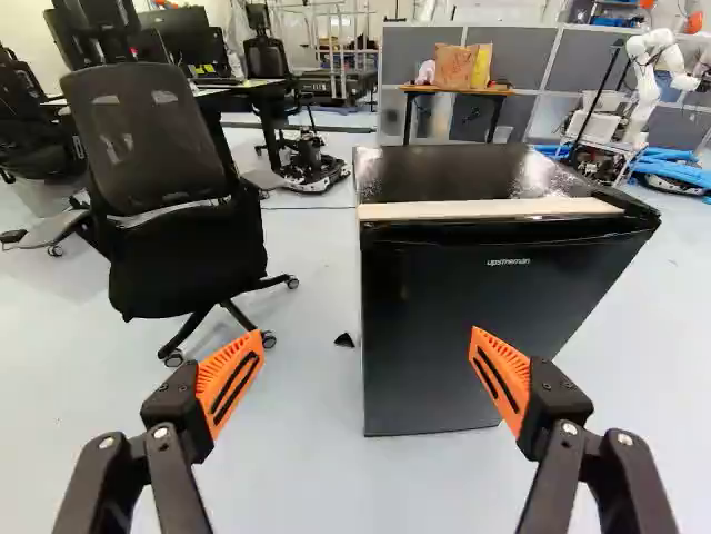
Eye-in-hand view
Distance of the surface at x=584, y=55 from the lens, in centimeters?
229.8 centimetres
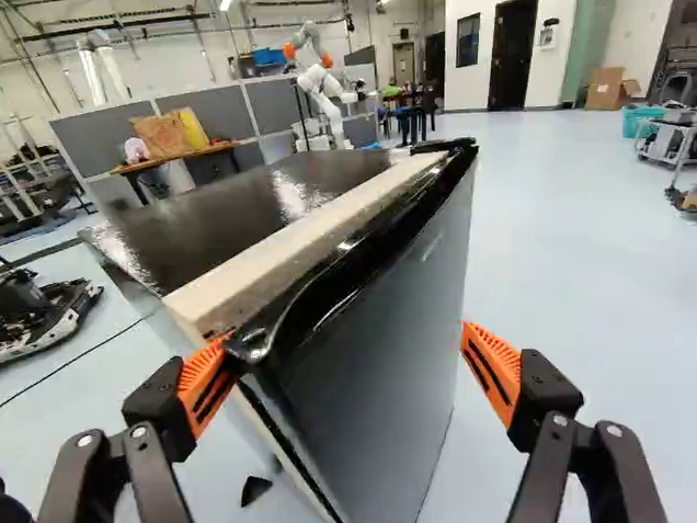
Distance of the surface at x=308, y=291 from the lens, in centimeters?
17.9 centimetres
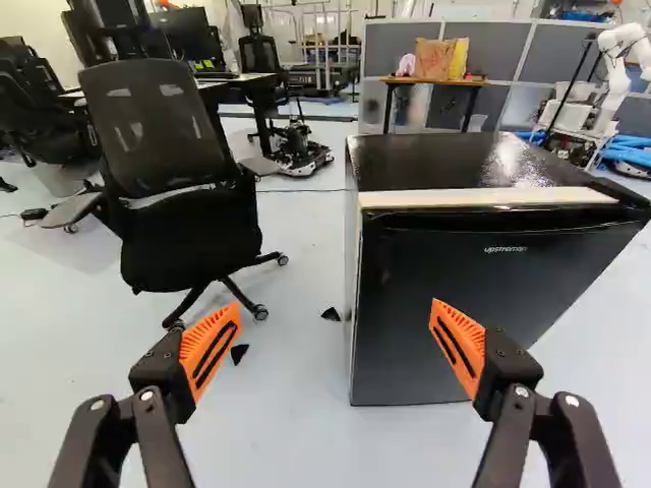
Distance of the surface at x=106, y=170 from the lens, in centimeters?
74.6 centimetres
